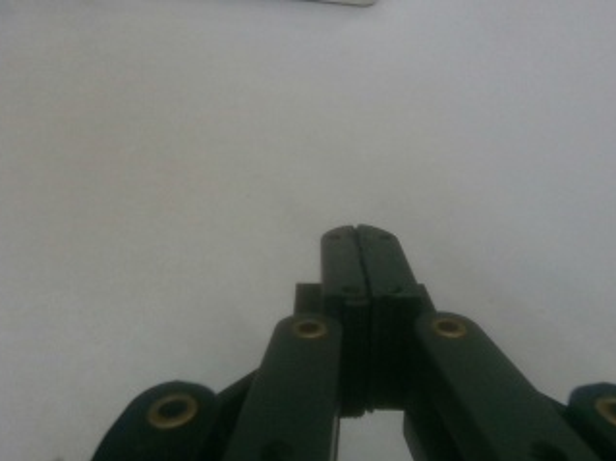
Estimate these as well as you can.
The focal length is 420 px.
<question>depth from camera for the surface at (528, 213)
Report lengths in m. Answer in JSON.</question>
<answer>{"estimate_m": 0.202}</answer>
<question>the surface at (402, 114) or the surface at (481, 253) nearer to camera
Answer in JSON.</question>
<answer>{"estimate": "surface at (481, 253)"}</answer>
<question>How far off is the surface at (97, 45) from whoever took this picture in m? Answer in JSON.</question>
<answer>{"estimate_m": 0.245}</answer>
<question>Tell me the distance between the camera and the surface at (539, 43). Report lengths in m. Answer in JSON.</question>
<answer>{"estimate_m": 0.269}</answer>
